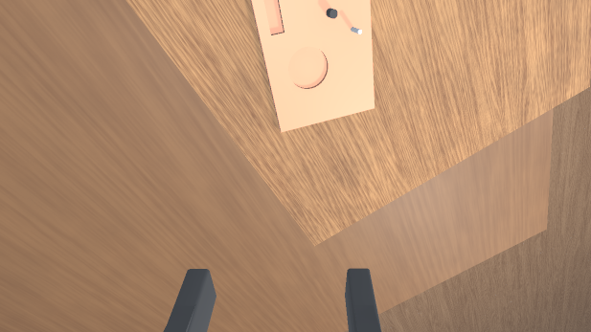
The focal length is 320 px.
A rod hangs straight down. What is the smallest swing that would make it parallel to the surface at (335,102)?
90°
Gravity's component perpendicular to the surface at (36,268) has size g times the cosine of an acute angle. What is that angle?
0°
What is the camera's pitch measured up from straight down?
32°
